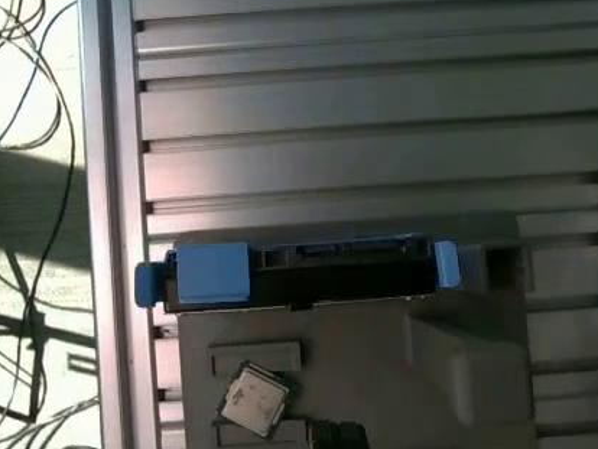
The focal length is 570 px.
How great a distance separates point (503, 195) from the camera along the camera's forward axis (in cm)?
36.8

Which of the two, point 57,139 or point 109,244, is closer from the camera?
point 109,244

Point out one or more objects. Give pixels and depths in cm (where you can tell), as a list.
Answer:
- square processor chip [254, 399]: 34.1 cm
- grey holder block [441, 367]
- disk [325, 269]: 21.0 cm

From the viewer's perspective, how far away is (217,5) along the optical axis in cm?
37.2

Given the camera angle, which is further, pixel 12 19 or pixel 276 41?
pixel 12 19

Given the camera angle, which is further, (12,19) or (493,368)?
(12,19)

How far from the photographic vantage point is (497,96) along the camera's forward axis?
0.371 meters

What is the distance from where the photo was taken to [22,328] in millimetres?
1191

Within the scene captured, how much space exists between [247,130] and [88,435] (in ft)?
3.421

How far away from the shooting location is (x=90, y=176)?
0.366 m

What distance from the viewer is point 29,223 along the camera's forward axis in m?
1.201

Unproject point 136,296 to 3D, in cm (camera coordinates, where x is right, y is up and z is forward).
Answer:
(-5.7, -2.6, 20.1)

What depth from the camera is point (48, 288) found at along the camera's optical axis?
1.196 metres

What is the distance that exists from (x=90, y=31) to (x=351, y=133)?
0.599ft

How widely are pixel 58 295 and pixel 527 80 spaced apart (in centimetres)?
108.1

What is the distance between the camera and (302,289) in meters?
0.209

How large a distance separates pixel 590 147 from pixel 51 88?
44.58 inches

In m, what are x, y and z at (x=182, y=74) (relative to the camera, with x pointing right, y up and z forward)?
(-0.075, 0.097, 0.370)
